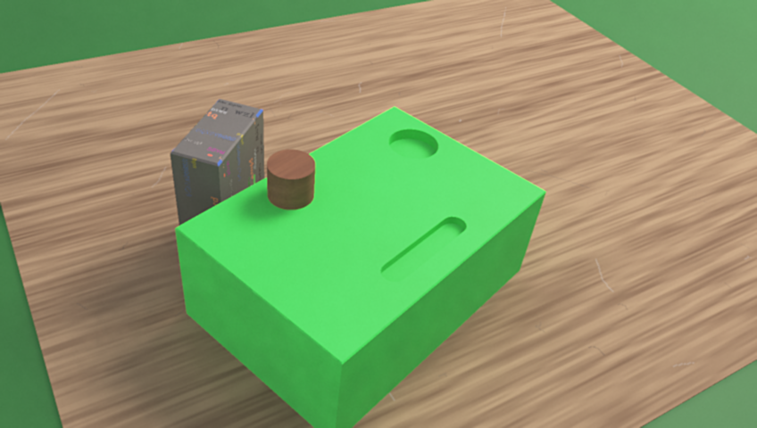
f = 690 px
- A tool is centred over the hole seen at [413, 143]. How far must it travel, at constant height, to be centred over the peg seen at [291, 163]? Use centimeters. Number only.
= 6.8
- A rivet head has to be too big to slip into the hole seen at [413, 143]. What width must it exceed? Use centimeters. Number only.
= 2.4
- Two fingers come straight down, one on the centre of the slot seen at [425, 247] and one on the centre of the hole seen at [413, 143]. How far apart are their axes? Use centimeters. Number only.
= 6.9
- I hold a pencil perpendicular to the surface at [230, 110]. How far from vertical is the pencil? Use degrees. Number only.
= 0
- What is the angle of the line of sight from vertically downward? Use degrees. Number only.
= 48
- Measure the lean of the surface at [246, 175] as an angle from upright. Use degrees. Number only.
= 0
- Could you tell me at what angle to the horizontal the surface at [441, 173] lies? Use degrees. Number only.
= 0
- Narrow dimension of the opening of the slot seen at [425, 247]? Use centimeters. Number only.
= 1.0
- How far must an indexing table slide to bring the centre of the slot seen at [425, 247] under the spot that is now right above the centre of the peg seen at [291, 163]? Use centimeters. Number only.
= 6.1
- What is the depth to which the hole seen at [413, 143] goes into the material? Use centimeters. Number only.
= 0.6
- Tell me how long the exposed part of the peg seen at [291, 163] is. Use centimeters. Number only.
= 1.6
